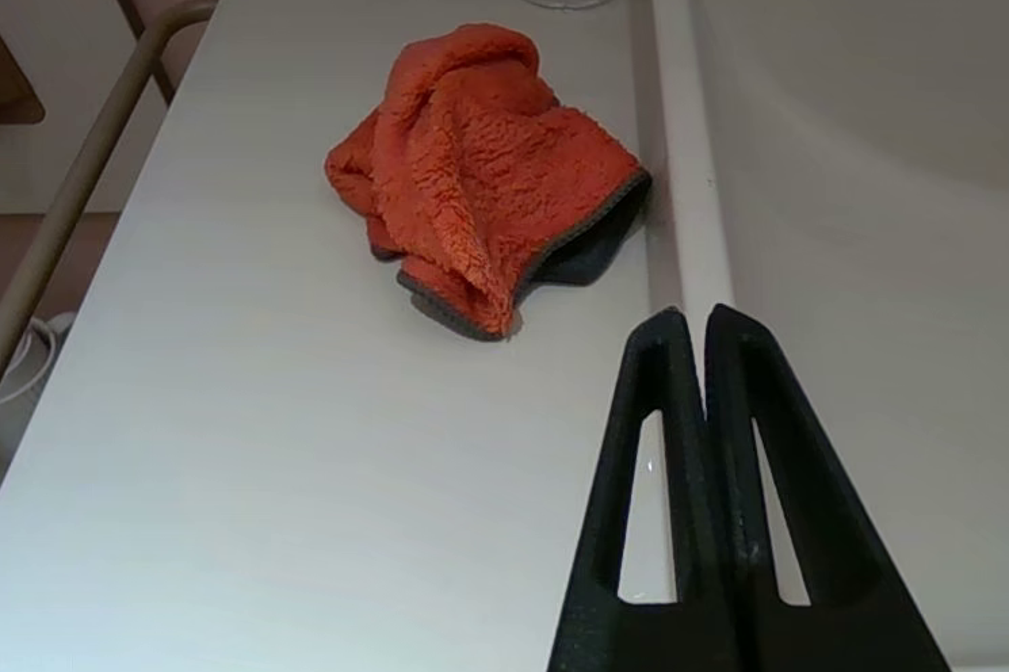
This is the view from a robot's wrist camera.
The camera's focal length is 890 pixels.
Depth estimate for the orange-red towel seen at (493, 186), please.
A. 10.6 centimeters
B. 18.5 centimeters
C. 32.4 centimeters
C. 32.4 centimeters
teleop here, will the orange-red towel seen at (493, 186) fit between the pads at 5 centimeters open?
A. Yes
B. No
B. No
